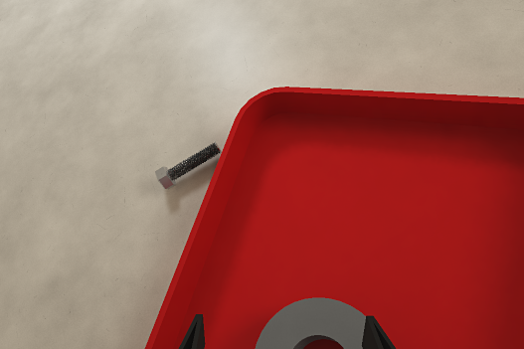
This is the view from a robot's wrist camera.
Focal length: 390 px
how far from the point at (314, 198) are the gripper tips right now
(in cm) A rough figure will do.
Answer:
12 cm
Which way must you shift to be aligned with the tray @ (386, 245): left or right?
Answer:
Right
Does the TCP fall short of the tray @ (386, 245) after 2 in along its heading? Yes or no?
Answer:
Yes
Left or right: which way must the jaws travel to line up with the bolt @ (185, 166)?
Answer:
Left
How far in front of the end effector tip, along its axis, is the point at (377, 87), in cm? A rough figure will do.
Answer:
17 cm
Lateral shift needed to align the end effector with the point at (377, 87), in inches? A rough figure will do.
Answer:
Right: 3 in
